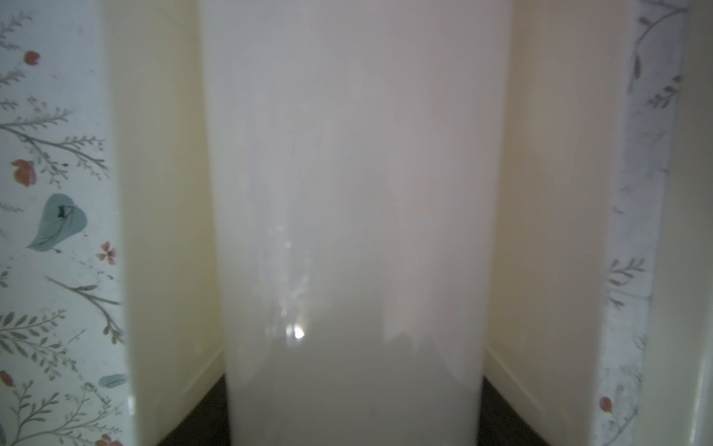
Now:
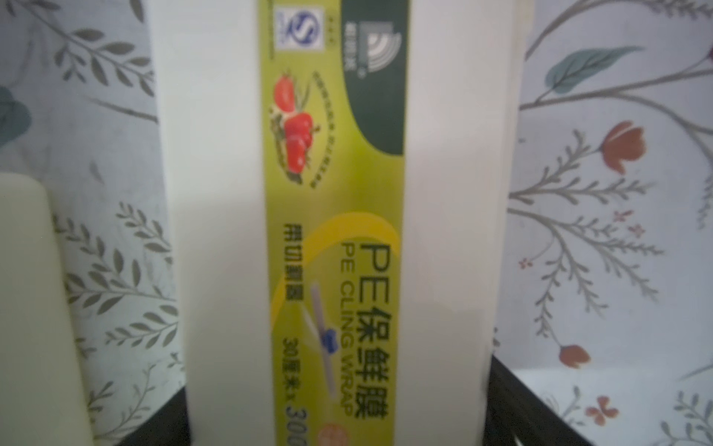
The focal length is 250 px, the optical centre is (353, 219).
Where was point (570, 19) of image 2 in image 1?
out of view
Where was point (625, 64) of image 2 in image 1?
out of view
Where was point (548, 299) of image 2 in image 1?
out of view
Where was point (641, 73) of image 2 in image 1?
out of view
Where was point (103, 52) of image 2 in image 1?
out of view
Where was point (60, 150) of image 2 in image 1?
out of view
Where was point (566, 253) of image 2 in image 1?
out of view
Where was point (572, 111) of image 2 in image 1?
out of view
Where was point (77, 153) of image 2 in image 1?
out of view
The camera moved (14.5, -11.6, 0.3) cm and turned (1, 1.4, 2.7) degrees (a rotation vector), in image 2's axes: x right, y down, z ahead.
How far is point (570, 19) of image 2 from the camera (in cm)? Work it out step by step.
Same point in image 1: out of view, so can't triangulate
Estimated depth ~ 8.2 cm
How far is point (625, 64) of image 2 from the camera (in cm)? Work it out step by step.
Same point in image 1: out of view, so can't triangulate
Estimated depth ~ 8.3 cm
